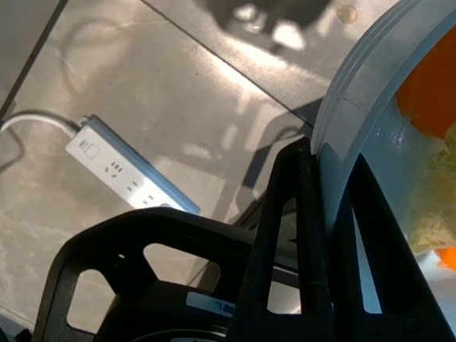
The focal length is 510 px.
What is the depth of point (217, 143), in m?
0.732
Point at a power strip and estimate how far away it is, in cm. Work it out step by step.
Position in the image: (97, 146)
Endpoints: (117, 194), (147, 160)
Span in pixels = sqrt((147 - 117)^2 + (194 - 160)^2) = 45 px
Physical span ≈ 6.5 cm
Depth = focal length * physical span / span in pixels = 510 * 6.5 / 45 = 73.7 cm
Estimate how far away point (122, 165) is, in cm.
72.3
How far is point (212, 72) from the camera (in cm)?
68.4
